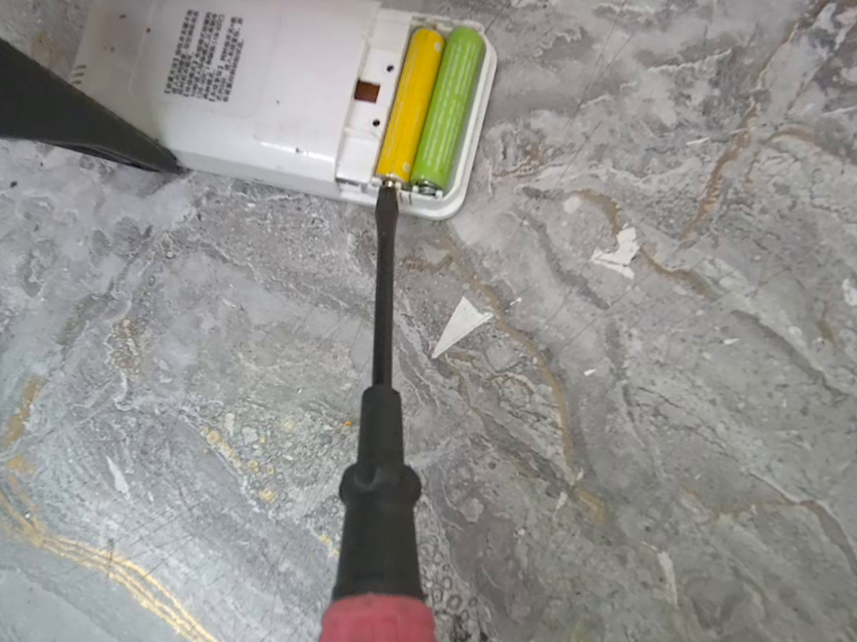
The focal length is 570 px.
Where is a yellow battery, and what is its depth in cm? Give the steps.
Position in the image: (408, 102)
Edge pixels: (390, 180), (430, 29)
Size in pixels = sqrt((430 - 390)^2 + (180 - 29)^2) = 156 px
Real size ≈ 4.2 cm
Depth = focal length * real size / size in pixels = 570 * 4.2 / 156 = 15.3 cm
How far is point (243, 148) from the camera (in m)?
0.17
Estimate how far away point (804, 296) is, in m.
0.15
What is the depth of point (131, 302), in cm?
18.2
